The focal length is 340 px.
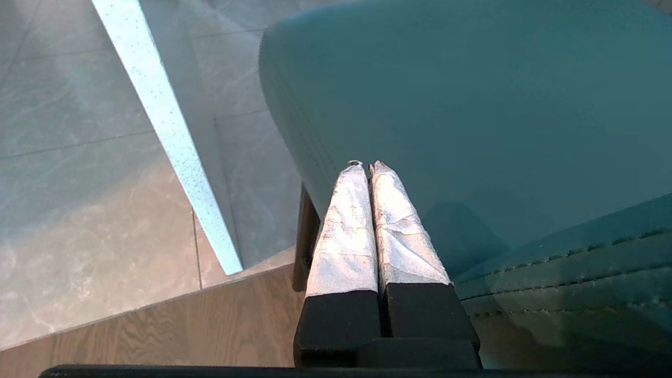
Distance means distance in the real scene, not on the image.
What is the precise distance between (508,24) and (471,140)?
0.547 ft

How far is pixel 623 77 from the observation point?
10.57 inches

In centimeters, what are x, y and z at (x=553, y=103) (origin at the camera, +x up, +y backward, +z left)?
(6.6, -24.8, -15.9)

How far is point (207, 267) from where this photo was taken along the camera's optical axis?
2.697 ft

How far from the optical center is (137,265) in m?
0.808

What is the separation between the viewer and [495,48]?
0.291 meters

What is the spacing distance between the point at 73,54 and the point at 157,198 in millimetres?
942

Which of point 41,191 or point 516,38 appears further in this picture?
point 41,191

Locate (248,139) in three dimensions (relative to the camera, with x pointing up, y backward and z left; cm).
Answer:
(17.6, -112.2, 28.8)

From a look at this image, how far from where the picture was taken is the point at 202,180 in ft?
1.710

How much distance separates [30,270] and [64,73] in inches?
35.44

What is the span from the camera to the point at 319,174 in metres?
0.230

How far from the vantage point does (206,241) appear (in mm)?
865

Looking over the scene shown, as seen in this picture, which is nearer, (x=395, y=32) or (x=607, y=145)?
(x=607, y=145)

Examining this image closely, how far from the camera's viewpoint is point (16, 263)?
31.03 inches

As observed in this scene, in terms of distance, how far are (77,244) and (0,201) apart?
0.287 m

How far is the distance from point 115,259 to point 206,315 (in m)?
0.279

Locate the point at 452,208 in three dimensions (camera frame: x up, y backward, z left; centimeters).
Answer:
(-0.9, -19.3, -6.6)

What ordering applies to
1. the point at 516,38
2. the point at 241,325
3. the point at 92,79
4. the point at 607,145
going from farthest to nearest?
the point at 92,79, the point at 241,325, the point at 516,38, the point at 607,145

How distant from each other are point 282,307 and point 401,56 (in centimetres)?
63.9

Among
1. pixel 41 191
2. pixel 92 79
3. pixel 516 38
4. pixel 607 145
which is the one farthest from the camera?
pixel 92 79

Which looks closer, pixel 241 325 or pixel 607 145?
pixel 607 145

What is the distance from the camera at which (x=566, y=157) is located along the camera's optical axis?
217 millimetres
